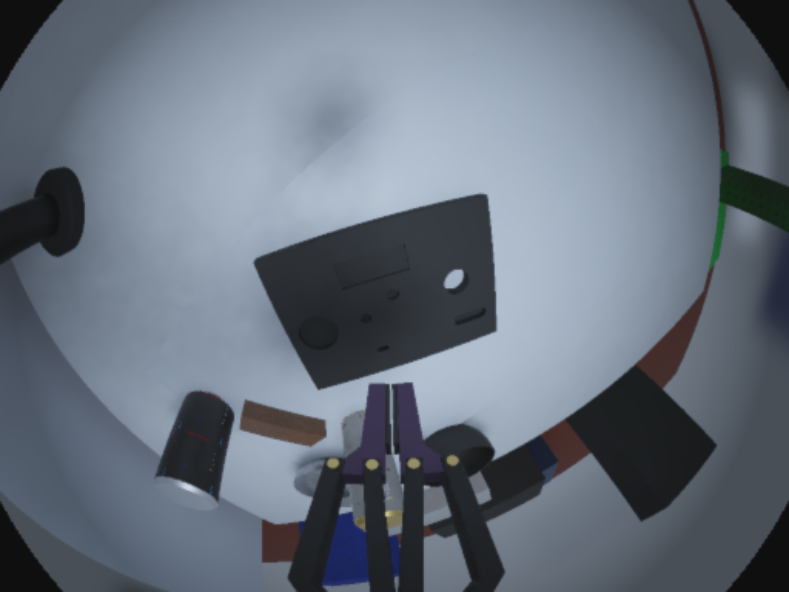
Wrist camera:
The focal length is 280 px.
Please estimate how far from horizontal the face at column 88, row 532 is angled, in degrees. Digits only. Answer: 90
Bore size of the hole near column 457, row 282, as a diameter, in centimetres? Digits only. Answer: 2.4
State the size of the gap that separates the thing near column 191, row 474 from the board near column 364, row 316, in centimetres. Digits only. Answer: 11.3
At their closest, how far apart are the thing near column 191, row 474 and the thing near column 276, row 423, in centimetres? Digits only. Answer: 0.8
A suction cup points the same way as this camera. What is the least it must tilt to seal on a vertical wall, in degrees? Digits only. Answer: 61
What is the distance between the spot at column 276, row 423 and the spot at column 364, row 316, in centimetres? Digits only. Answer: 15.8
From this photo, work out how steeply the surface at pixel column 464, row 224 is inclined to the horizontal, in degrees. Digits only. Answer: 0
